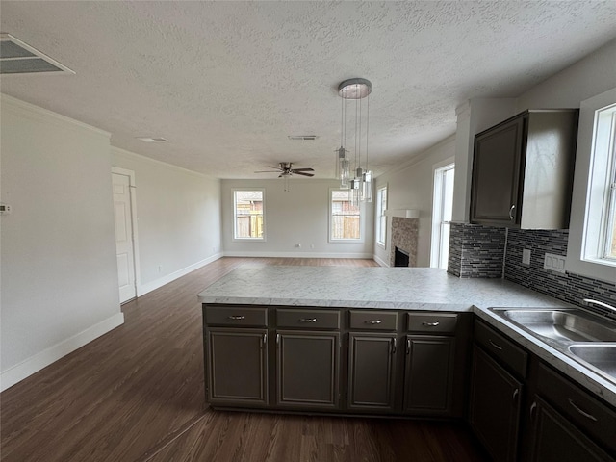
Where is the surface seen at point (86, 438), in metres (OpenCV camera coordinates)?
(-1.49, 1.39, 1.75)

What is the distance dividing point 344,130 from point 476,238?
181 centimetres

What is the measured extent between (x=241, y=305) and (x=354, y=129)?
2322 millimetres

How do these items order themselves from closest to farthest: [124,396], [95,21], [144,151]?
[95,21]
[124,396]
[144,151]

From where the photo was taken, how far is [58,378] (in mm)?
2348

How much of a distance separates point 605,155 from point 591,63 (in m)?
0.58

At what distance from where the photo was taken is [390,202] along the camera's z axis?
6.19 meters

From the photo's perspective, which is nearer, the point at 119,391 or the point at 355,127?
the point at 119,391

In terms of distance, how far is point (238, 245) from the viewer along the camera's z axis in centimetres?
834

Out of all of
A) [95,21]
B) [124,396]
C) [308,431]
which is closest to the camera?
[95,21]

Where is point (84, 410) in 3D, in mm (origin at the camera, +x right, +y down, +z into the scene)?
(-1708, 1370, 1993)

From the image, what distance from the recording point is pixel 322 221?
316 inches

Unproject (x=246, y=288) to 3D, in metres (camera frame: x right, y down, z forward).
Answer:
(-0.47, 0.44, 2.01)

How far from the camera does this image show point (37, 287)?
2.42 m

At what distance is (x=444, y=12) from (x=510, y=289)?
1940 millimetres

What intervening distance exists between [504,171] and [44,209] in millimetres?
3939

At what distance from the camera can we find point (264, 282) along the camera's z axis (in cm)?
216

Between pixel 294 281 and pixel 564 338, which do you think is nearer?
pixel 564 338

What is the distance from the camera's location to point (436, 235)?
12.2ft

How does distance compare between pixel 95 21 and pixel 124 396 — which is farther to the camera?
pixel 124 396

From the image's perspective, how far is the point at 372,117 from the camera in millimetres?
2674

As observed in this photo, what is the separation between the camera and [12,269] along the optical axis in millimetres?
2221

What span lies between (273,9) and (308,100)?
1051 millimetres
